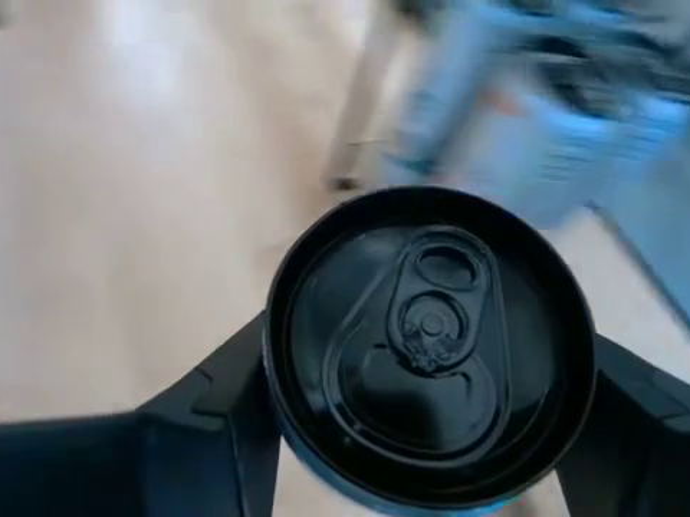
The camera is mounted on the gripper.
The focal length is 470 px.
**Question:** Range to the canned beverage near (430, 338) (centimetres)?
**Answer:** about 8.3 cm

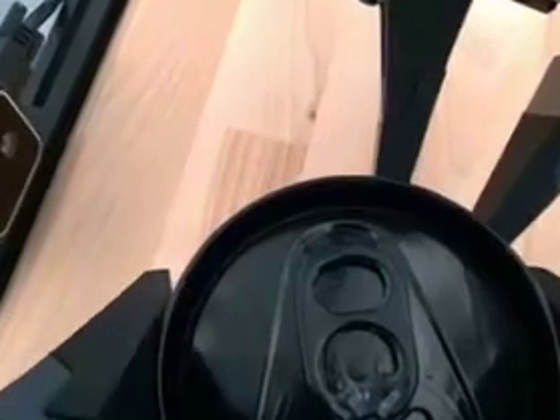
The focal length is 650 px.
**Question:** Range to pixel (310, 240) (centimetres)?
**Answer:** about 9.2 cm

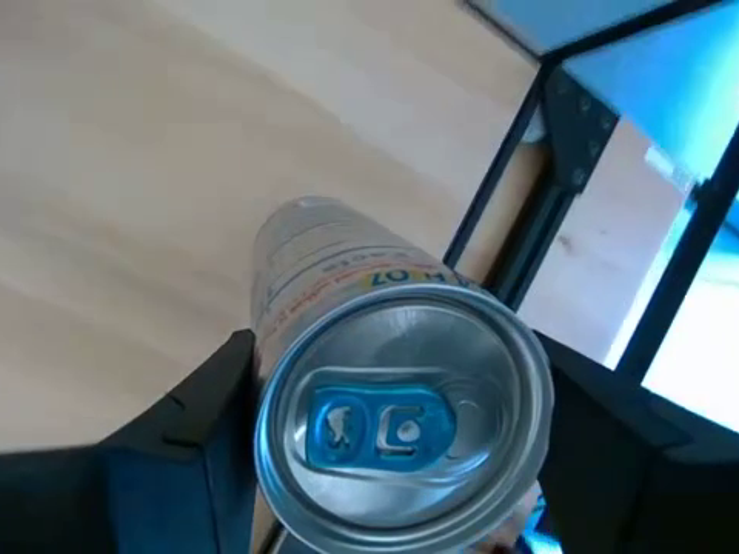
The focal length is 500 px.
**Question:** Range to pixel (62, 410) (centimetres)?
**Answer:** about 25.6 cm

